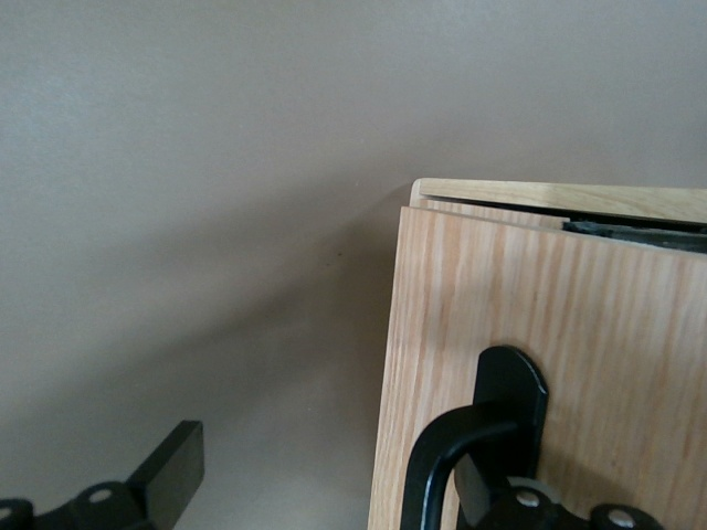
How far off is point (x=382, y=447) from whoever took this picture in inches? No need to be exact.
10 inches

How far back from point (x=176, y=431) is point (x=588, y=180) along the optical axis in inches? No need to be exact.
14 inches

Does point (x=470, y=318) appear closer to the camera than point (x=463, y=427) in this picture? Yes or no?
no

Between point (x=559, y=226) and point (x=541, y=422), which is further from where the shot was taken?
point (x=559, y=226)

